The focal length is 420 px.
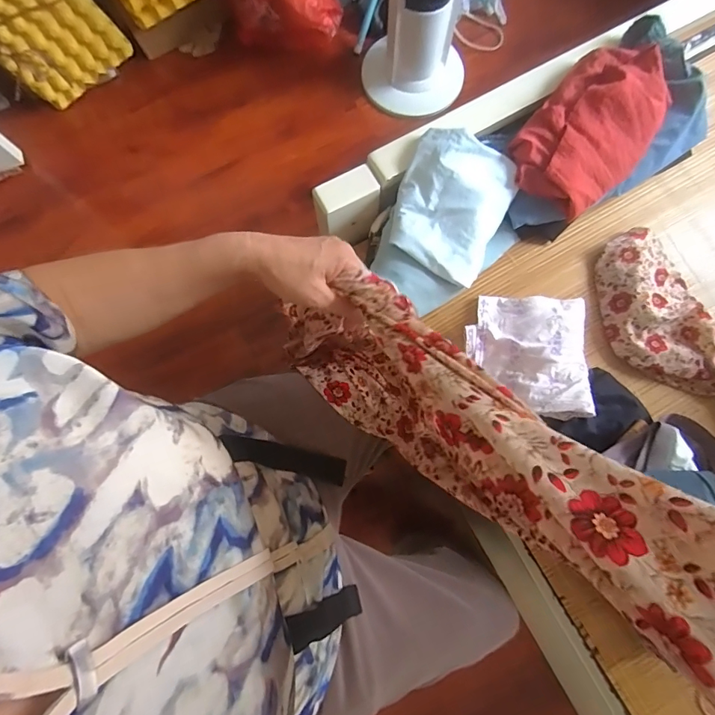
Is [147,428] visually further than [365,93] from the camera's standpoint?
No

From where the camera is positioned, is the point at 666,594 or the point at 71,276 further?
the point at 71,276

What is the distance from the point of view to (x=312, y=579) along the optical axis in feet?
1.28

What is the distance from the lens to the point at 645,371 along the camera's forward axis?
25.29 inches

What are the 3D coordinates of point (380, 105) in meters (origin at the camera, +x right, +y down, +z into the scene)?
(0.068, -0.751, 1.237)

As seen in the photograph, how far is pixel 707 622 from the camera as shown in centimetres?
17.3

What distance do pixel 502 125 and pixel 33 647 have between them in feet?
2.63

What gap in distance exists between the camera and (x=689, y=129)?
659 millimetres

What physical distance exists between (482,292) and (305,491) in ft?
1.41

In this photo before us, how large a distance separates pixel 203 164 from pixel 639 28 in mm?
1034

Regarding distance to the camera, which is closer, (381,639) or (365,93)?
(381,639)

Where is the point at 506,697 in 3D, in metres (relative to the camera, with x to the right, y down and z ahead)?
(0.342, 0.778, 0.952)

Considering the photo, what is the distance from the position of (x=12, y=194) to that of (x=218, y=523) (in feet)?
4.58

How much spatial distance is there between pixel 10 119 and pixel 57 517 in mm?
1472

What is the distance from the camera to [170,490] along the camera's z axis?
270mm

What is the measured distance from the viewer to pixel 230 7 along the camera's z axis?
1.21m

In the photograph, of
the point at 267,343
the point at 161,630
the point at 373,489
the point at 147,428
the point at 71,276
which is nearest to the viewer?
the point at 161,630

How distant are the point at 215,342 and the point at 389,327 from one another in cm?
82.9

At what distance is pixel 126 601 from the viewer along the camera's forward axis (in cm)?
22.8

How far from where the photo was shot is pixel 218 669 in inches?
9.59

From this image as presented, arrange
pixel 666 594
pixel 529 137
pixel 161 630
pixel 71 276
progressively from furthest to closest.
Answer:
pixel 529 137 → pixel 71 276 → pixel 161 630 → pixel 666 594

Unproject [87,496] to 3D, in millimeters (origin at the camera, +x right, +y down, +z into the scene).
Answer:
(-149, 76, 229)

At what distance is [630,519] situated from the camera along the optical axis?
20.6 centimetres
